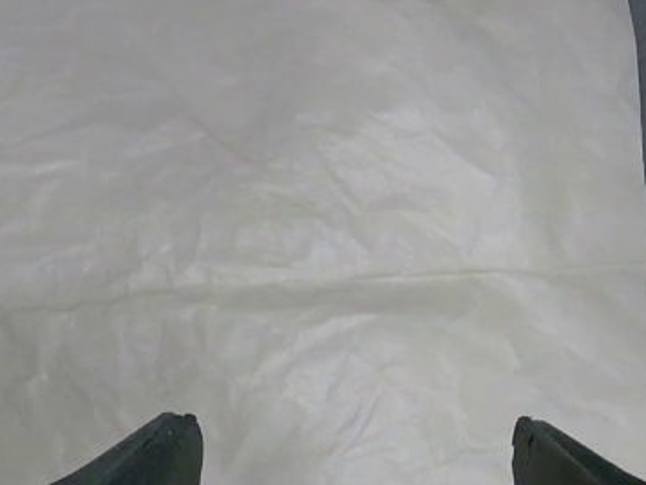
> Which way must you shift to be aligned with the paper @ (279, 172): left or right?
Left.
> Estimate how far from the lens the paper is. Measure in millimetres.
~349 millimetres.
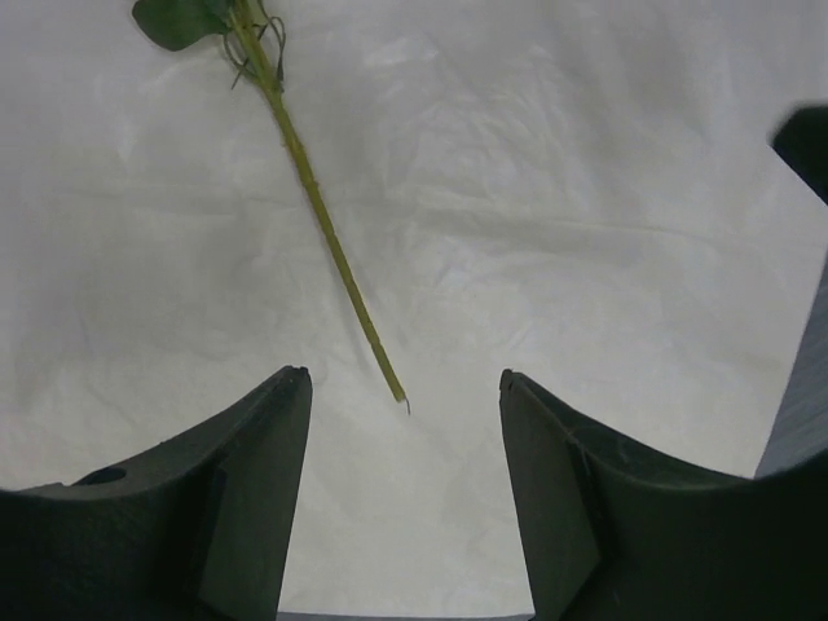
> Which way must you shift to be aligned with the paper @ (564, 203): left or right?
Right.
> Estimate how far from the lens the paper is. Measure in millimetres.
~275 millimetres.
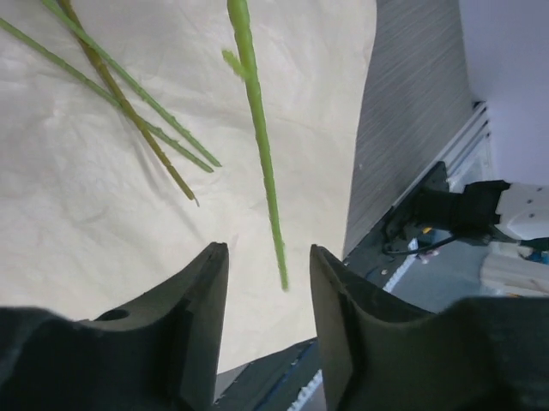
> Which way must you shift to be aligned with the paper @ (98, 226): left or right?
Left.
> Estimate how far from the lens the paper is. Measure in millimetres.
~260 millimetres.
